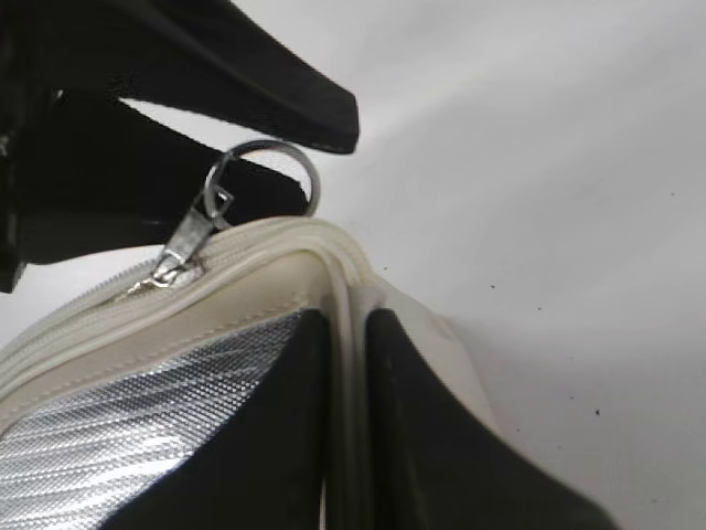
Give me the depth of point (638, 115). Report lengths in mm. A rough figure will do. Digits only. 191
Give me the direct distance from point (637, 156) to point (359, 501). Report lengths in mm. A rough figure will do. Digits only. 156
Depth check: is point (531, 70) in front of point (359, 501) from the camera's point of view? No.
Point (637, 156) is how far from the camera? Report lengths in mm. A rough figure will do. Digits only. 187
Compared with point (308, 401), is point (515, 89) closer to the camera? No.
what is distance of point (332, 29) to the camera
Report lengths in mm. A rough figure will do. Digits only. 265
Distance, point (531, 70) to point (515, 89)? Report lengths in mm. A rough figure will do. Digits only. 10
